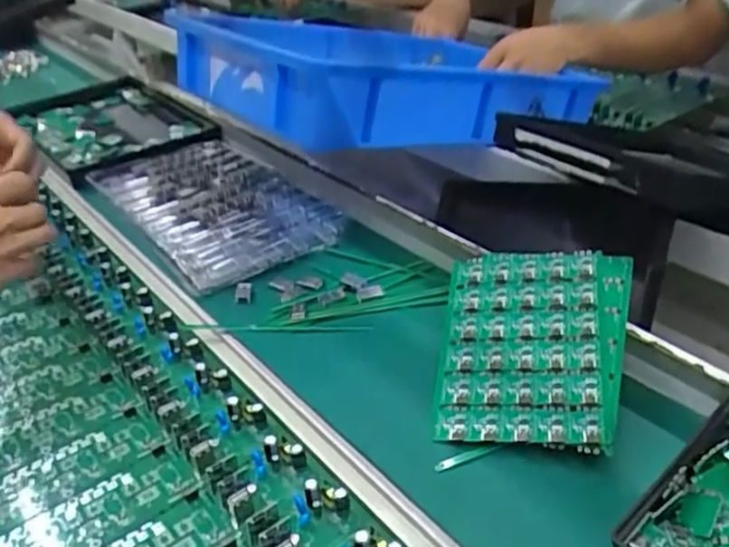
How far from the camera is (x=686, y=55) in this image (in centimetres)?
96.0

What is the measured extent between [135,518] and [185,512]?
32 mm

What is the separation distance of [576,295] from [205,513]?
0.305 meters

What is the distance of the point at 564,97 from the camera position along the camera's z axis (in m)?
0.807

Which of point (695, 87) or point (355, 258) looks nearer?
point (355, 258)

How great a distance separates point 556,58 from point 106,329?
0.656m

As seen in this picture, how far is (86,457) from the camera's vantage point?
1.589 feet

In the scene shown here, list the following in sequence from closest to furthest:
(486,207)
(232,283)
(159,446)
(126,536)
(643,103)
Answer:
(126,536) → (159,446) → (232,283) → (486,207) → (643,103)

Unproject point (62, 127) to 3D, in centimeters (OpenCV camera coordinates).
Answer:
(-52.4, -25.4, 118.7)

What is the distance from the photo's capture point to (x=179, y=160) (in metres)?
0.949

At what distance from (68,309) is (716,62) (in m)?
0.936

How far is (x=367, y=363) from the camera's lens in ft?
1.846

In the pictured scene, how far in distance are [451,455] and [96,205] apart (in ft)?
2.024

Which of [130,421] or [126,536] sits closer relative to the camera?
[126,536]

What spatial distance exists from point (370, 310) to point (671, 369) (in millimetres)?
253

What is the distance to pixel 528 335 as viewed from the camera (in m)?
0.503

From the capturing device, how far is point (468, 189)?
0.750m

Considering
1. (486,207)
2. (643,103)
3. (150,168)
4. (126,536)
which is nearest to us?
(126,536)

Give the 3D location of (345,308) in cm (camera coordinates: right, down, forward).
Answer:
(-1.8, 3.1, 61.7)

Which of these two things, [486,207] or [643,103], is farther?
[643,103]

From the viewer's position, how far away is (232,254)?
0.708m

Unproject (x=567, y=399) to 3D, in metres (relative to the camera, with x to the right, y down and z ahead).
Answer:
(0.134, 0.084, 0.452)

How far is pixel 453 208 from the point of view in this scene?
785mm
